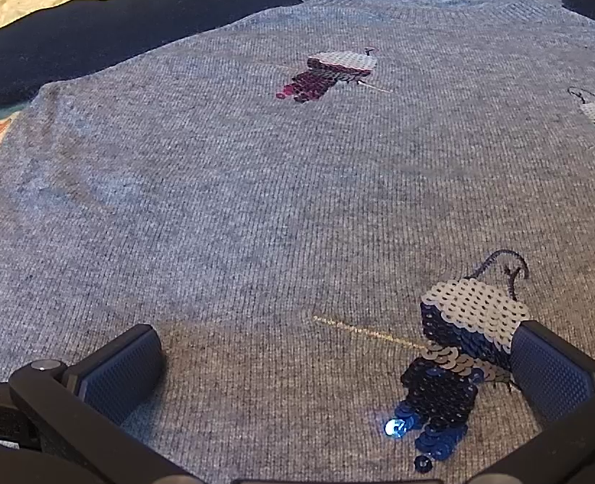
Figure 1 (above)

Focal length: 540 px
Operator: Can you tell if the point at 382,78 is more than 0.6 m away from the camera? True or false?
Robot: false
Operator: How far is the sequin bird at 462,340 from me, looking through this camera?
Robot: around 0.141 m
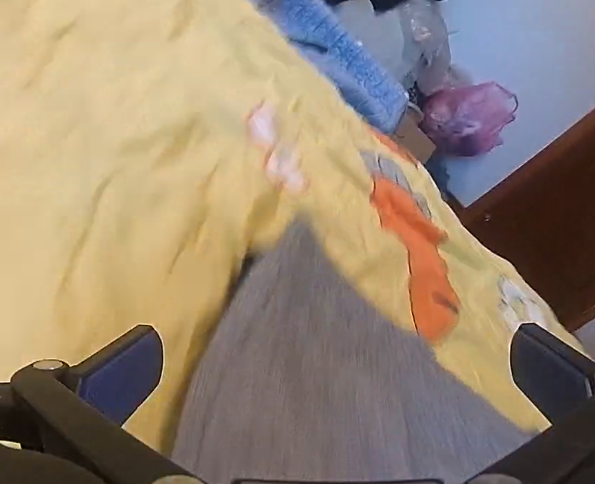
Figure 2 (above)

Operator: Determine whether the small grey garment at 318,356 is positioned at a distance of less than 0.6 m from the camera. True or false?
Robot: true
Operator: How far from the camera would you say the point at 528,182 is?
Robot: around 2.134 m
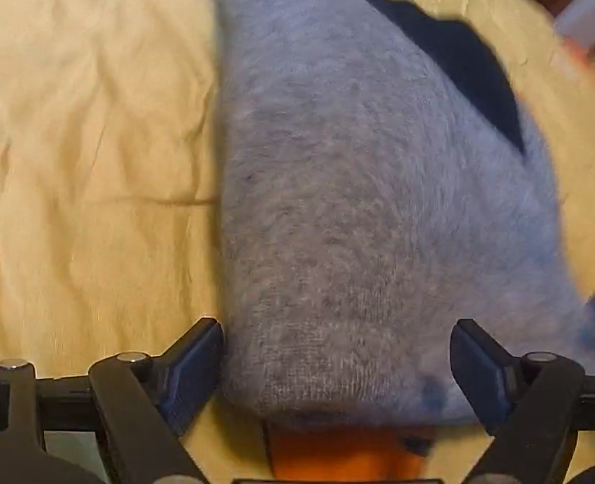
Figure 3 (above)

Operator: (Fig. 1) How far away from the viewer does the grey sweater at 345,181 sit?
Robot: around 0.191 m
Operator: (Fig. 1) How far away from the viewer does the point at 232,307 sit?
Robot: around 0.155 m
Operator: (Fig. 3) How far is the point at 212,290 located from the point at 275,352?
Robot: around 0.042 m
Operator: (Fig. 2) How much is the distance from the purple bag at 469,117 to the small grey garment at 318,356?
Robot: around 1.704 m
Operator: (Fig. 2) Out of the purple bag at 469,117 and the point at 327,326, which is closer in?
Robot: the point at 327,326
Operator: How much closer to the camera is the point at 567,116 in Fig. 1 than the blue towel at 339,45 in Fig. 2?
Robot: 0.405 m
